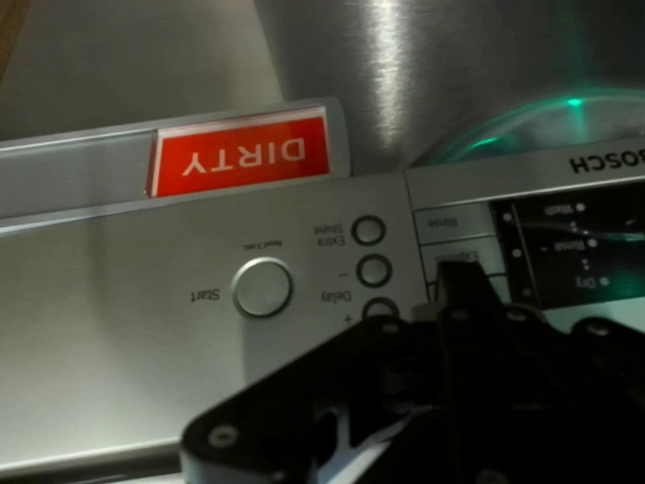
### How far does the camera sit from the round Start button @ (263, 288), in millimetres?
184 mm

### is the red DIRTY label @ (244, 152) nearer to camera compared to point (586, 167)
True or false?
False

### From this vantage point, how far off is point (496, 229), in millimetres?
180 mm

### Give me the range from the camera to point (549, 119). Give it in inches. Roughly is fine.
9 in

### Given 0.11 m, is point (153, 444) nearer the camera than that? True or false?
False

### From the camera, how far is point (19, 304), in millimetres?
199 mm

